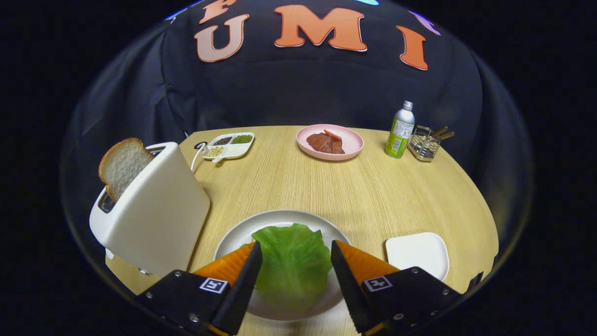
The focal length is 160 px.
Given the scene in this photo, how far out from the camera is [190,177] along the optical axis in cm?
22.1

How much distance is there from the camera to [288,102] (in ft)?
2.165

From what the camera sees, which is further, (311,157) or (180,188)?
(311,157)

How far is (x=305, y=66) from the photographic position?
1.747 ft

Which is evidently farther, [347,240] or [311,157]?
[311,157]

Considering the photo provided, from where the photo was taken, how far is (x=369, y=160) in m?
0.436

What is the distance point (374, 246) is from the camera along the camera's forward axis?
0.220 m

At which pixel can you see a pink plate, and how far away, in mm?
(329, 142), 447 mm

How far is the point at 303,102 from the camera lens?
2.126 feet

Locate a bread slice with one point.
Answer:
(123, 166)

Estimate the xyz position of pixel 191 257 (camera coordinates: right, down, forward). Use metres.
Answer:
(-0.185, 0.172, 0.191)

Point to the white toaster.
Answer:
[156, 211]

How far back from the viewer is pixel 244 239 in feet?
0.727

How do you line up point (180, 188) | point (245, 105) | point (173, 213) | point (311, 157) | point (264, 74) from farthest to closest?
point (245, 105), point (264, 74), point (311, 157), point (180, 188), point (173, 213)

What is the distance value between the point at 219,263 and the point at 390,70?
807mm

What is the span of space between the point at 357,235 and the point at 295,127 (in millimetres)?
521

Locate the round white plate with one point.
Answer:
(233,239)

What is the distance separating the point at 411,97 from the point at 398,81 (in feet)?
0.346

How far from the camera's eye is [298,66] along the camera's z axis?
0.536 metres

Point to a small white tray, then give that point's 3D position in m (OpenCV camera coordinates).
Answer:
[417,253], at (0.211, 0.166, 0.185)

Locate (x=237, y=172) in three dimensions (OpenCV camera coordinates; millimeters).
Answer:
(-154, 13, 388)

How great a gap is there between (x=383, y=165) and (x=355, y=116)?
1.142ft
